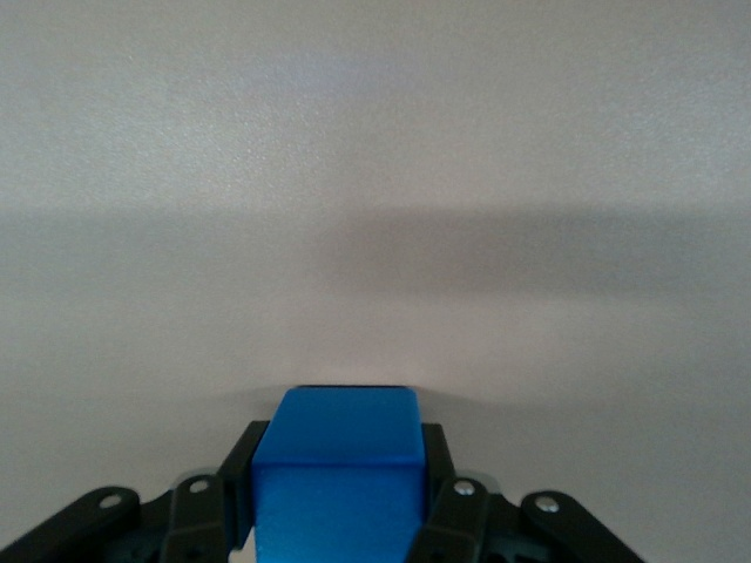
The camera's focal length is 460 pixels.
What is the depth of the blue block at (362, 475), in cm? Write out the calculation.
Real size: about 4.7 cm
Opposite edges: (252, 475), (425, 475)
Apparent size = 425 - 252 = 173 px
Distance from the camera = focal length * real size / apparent size = 460 * 4.7 / 173 = 12.5 cm
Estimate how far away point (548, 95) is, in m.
0.15
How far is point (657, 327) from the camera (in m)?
0.16
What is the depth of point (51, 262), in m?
0.17
